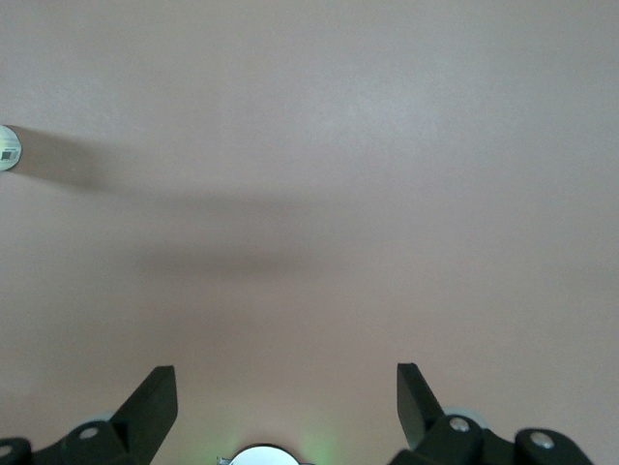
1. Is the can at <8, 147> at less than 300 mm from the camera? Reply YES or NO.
NO.
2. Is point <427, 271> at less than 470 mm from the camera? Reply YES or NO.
NO.
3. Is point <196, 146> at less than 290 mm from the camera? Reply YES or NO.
NO.
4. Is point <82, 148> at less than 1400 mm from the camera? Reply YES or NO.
YES.
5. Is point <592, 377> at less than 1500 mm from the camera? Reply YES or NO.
YES.
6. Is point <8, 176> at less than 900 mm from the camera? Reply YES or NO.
YES.
